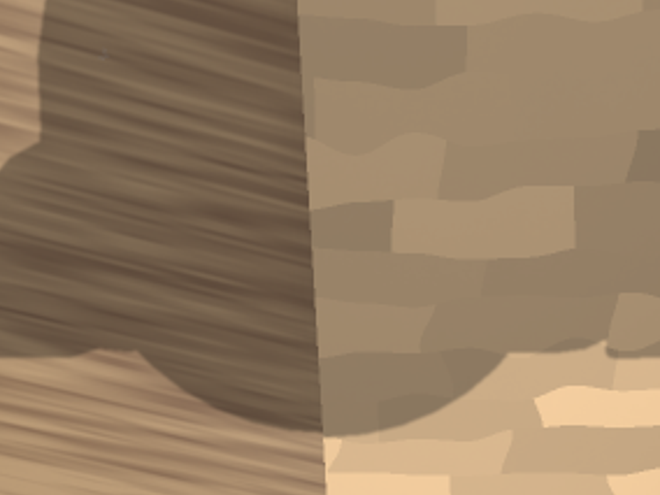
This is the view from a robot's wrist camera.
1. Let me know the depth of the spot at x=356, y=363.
157 millimeters.
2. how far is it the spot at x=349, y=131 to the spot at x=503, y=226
28 millimeters.
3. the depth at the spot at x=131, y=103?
143 millimeters.
